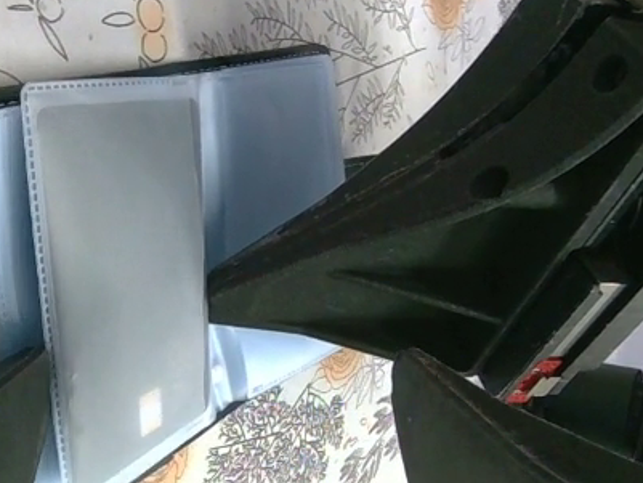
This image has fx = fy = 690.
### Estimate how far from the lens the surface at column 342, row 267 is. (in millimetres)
180 millimetres

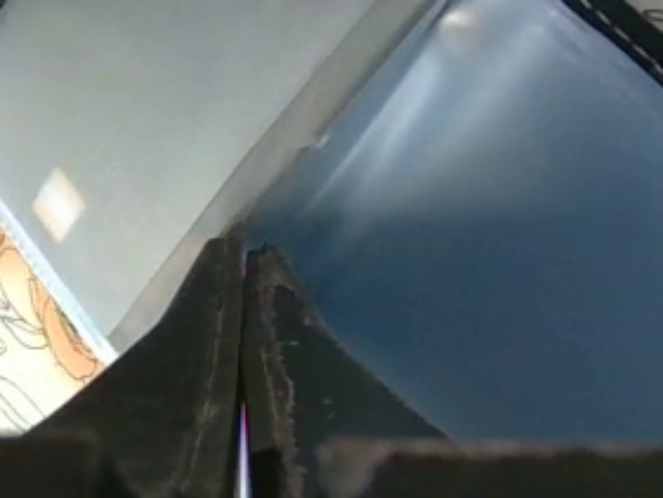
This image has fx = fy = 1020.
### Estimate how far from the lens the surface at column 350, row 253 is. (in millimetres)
138 millimetres

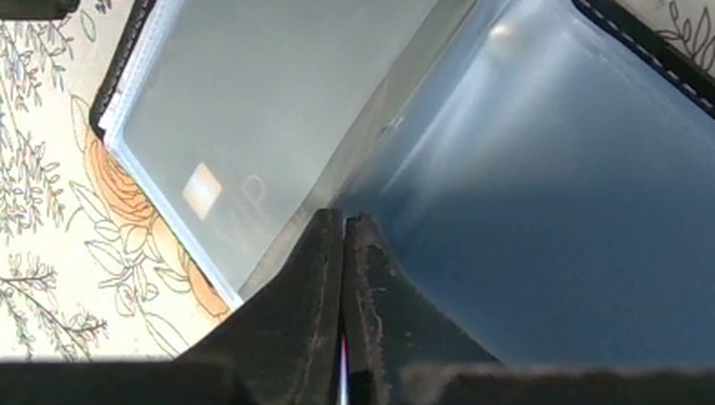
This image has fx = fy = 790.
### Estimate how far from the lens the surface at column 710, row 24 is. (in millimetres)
111 millimetres

